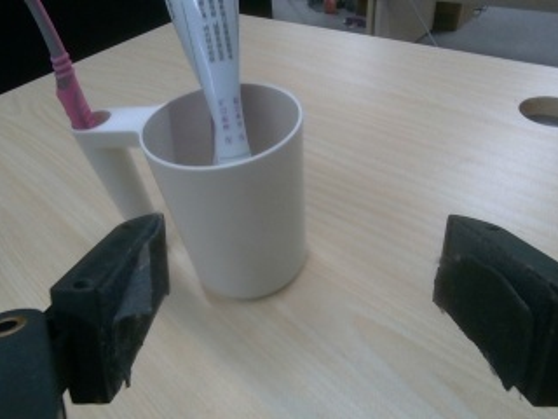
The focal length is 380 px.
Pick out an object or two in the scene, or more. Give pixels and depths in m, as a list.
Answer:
- toothpaste tube (215,72): 0.166 m
- white cup (238,196): 0.160 m
- pink toothbrush (67,82): 0.168 m

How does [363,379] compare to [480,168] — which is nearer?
[363,379]

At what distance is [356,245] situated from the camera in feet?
0.781

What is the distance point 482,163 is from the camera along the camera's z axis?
0.282 metres

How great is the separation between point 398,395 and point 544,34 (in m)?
2.241

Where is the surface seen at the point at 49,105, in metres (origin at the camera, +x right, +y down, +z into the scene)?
(-0.264, -0.120, 0.426)

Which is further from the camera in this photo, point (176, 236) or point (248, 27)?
point (248, 27)

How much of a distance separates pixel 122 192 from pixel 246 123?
7.9 cm

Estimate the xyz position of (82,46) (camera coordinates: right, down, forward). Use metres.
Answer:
(-0.332, -0.276, 0.628)

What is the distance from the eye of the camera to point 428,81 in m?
0.377

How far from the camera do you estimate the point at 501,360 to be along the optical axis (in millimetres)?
76

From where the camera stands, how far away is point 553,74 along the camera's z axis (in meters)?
0.362

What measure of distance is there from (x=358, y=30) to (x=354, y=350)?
2198 millimetres

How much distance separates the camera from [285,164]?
0.161 m

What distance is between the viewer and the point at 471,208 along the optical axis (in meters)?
0.251

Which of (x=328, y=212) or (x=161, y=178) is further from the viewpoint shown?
(x=328, y=212)

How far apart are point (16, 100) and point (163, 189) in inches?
15.76

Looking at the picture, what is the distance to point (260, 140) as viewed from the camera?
21.5 cm
